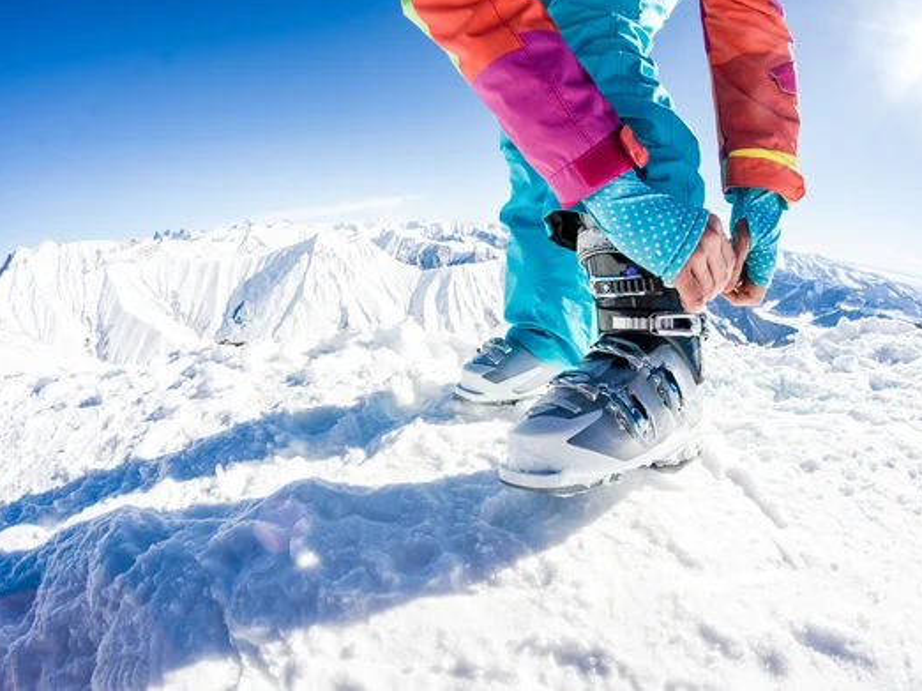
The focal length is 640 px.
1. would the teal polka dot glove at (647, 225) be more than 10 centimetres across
no
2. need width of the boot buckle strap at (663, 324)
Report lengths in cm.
2.5
